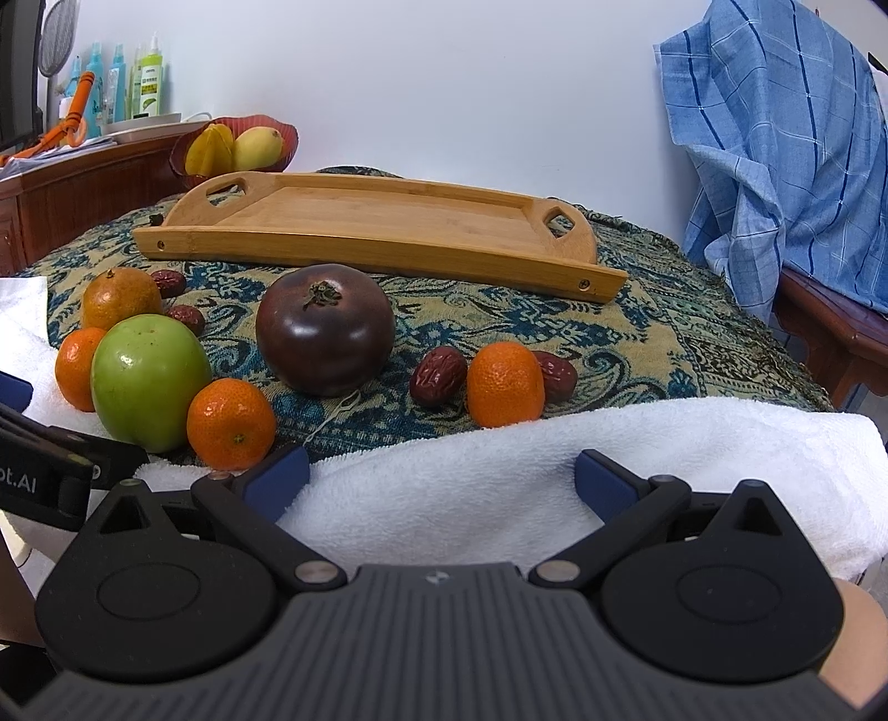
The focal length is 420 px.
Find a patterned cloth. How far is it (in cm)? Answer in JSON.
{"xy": [775, 203], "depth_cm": 43.8}
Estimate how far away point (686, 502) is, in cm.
7.6
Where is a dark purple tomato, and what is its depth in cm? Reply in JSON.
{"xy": [325, 321], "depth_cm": 17.1}
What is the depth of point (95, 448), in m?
0.105
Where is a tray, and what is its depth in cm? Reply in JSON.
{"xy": [297, 236], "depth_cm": 26.6}
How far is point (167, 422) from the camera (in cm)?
13.8
